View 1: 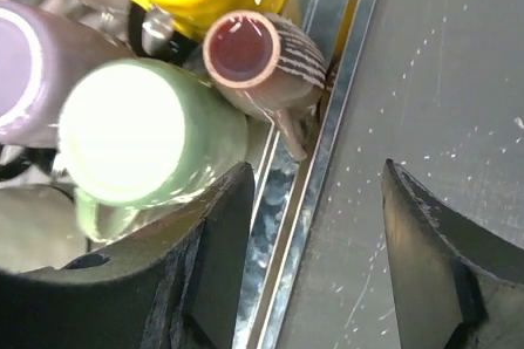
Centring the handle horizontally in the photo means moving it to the right.
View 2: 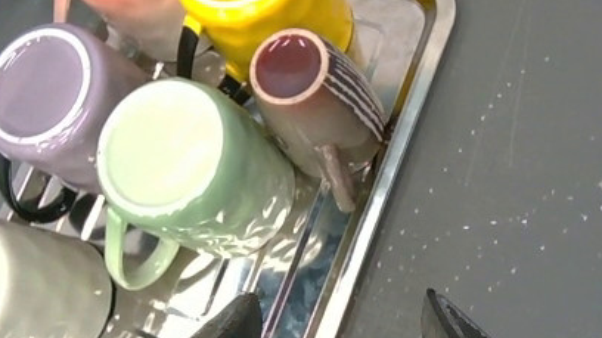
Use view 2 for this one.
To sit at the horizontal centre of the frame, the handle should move right.
